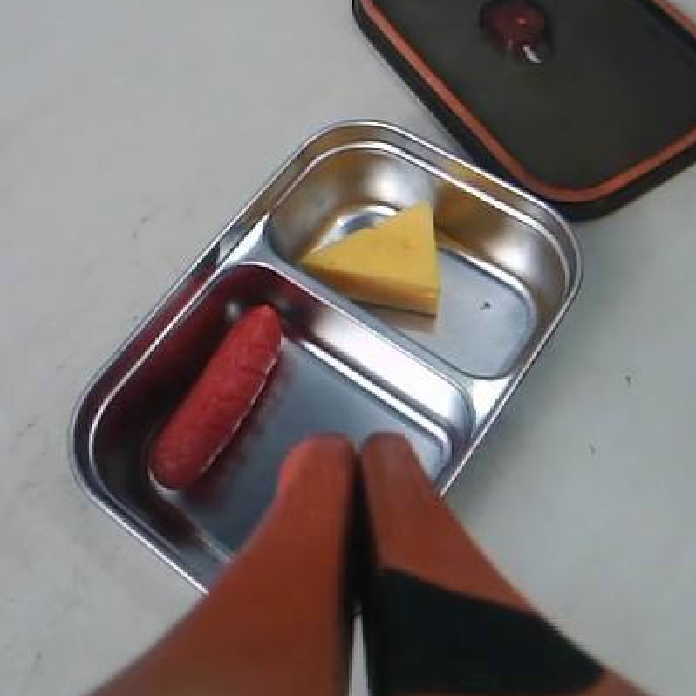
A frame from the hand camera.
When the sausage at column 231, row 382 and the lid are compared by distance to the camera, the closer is the sausage.
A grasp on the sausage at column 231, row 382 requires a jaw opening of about 2.8 cm.
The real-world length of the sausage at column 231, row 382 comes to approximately 9.5 cm.
